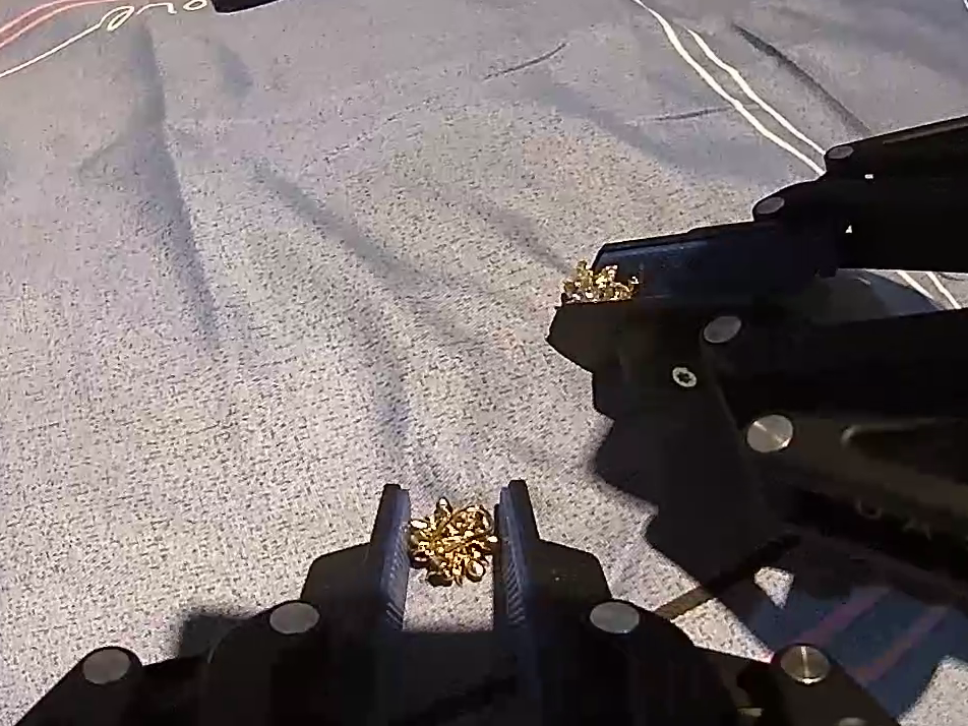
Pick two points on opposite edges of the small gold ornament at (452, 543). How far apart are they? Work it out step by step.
Physical span ≈ 1.5 cm
Opposite edges: (452, 507), (452, 584)
Span in the image = 584 - 507 = 77 px
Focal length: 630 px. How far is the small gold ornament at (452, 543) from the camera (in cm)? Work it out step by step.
Distance = focal length × physical span / span in the image = 630 × 1.5 / 77 = 12.3 cm
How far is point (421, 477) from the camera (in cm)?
12.9
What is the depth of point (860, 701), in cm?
5.6
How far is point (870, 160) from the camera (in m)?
0.12
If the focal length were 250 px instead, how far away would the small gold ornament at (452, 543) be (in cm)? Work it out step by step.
Distance = focal length × physical span / span in the image = 250 × 1.5 / 77 = 4.9 cm
